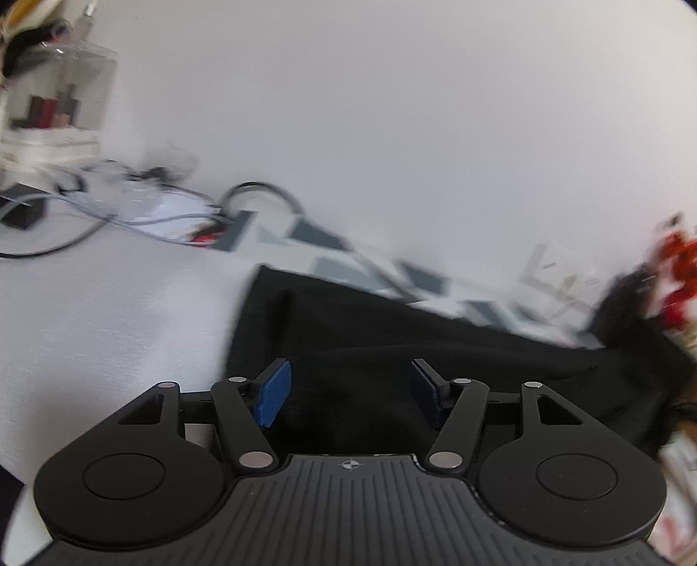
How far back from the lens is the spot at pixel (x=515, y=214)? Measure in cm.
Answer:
About 55.4 centimeters
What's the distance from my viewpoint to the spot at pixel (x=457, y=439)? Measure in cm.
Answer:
About 6.4 centimeters
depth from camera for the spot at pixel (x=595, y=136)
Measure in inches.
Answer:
About 18.7 inches
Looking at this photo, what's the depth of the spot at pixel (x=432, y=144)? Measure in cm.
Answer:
About 49.5 centimeters
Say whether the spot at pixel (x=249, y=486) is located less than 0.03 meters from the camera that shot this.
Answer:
No
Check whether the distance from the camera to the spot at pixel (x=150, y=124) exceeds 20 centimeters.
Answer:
Yes
